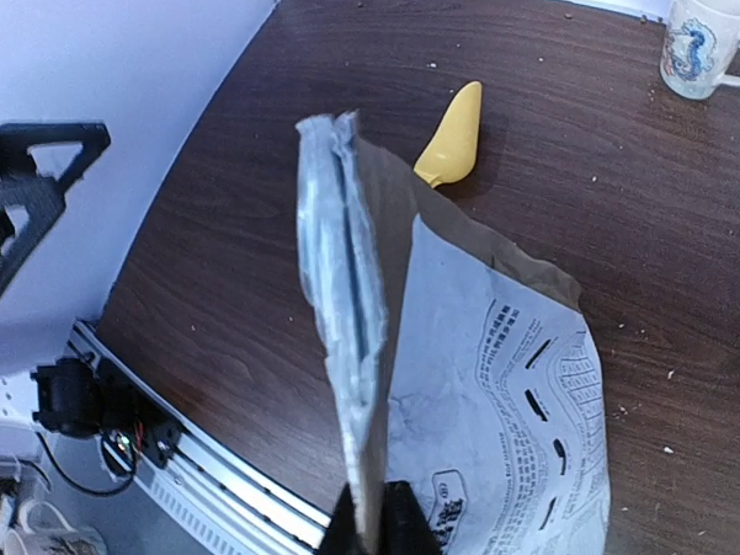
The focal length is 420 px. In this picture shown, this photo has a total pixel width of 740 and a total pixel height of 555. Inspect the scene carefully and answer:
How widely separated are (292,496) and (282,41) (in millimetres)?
662

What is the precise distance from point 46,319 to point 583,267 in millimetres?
744

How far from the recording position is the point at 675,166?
0.349m

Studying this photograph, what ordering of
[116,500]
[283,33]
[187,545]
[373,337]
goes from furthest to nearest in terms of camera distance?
[283,33] → [116,500] → [187,545] → [373,337]

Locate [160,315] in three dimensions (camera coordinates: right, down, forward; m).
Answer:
(-0.282, 0.052, 0.515)

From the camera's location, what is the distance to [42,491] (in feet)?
1.670

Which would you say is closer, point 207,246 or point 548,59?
point 548,59

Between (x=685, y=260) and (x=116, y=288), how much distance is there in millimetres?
737

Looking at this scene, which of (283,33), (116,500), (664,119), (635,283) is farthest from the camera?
(283,33)

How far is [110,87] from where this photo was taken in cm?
51.2

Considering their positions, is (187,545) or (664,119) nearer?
(664,119)

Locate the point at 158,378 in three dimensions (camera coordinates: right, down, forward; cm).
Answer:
(-27.5, 13.2, 48.6)

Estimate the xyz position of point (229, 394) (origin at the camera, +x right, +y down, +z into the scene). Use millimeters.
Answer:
(-159, 132, 443)

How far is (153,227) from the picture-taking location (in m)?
0.573

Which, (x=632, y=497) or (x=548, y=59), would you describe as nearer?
(x=632, y=497)

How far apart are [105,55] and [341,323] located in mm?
664

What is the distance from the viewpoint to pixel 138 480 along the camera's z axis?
1.480 ft

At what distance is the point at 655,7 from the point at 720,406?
0.514 metres

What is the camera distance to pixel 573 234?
37.1cm

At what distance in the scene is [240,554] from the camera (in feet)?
1.243

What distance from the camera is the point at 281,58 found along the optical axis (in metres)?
0.595

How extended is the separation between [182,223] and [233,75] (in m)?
0.275

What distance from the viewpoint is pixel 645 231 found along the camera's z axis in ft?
1.131
